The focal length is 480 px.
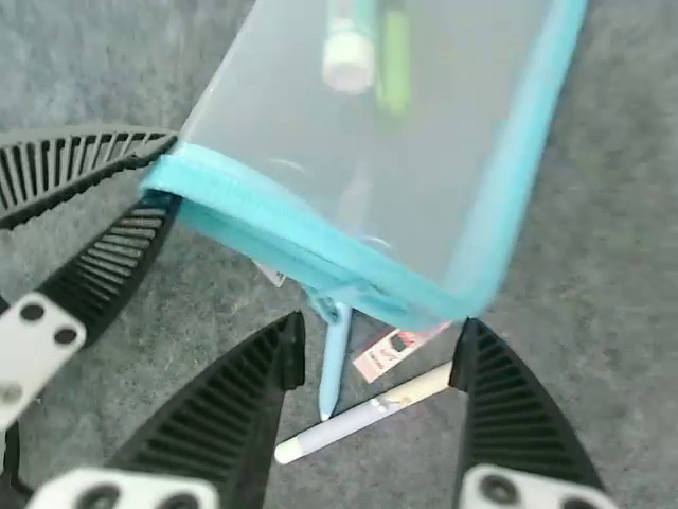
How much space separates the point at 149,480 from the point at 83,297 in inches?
2.87

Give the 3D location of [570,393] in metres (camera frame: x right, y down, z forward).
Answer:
(0.126, 0.079, 0.273)

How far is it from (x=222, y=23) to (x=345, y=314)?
0.16m

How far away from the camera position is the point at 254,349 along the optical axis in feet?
0.37

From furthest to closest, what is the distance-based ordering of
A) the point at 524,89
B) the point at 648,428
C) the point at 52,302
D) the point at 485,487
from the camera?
the point at 648,428 → the point at 524,89 → the point at 52,302 → the point at 485,487

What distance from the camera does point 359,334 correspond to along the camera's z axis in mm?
264

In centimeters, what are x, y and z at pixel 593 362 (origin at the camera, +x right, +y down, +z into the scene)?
(13.8, 6.0, 27.0)

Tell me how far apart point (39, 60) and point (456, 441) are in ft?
0.98

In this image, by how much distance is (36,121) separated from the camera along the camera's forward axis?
0.790 ft

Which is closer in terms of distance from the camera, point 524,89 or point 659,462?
point 524,89

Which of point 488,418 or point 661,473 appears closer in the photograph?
point 488,418

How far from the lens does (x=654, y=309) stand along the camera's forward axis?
26.5 cm

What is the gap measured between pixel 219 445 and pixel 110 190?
0.664 ft

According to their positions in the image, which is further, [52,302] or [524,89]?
[524,89]

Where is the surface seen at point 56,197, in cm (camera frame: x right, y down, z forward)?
(-8.2, -1.6, 13.5)

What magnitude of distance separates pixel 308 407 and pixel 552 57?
22.2 centimetres

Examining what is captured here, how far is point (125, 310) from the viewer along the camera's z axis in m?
0.26

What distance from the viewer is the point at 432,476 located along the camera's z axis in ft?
0.92

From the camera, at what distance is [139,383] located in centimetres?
26.7

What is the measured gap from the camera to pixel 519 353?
0.882 feet

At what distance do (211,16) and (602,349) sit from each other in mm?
271

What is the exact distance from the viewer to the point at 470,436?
0.09m

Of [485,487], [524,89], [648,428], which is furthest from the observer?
[648,428]
